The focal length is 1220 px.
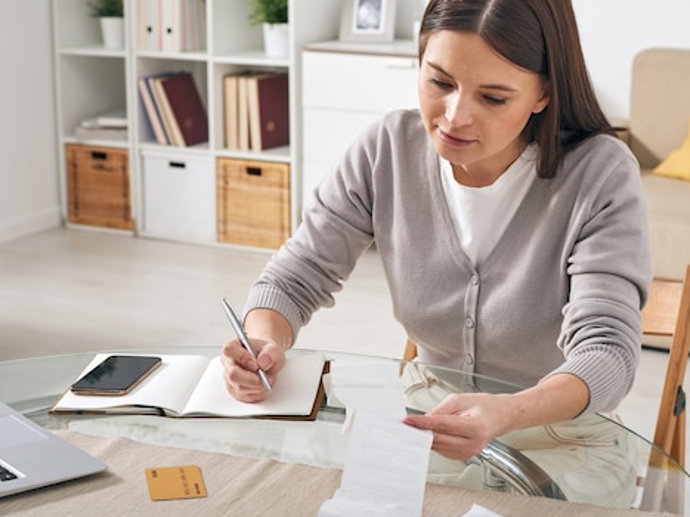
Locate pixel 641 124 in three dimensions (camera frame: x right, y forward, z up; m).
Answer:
(1.04, 4.26, 0.47)

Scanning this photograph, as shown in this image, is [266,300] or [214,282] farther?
[214,282]

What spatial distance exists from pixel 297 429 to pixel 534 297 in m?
0.43

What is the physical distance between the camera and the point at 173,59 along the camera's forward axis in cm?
509

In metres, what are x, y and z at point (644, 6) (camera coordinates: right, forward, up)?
(1.09, 4.40, 0.91)

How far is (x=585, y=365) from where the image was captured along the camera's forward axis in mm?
1494

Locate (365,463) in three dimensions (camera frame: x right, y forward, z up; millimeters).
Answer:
(20, 1182, -197)

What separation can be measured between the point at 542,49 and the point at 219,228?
3.32 m

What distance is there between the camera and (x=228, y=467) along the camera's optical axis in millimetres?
1323

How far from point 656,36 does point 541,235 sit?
296 centimetres

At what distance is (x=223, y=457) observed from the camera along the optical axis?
4.44ft

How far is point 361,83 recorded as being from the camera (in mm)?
4446

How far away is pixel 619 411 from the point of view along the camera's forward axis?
3.08 meters

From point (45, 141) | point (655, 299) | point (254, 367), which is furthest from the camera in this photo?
point (45, 141)

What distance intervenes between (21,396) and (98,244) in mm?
3327

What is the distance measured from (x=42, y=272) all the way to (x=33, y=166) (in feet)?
2.53

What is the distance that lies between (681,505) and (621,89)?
3.41 metres

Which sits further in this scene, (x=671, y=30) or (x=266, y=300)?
(x=671, y=30)

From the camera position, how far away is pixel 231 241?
4771 millimetres

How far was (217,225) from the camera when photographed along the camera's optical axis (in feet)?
15.7

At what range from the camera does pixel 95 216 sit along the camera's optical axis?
16.6 ft

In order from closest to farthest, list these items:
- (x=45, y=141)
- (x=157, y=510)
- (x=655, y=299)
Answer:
(x=157, y=510), (x=655, y=299), (x=45, y=141)

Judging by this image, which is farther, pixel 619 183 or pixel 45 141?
pixel 45 141
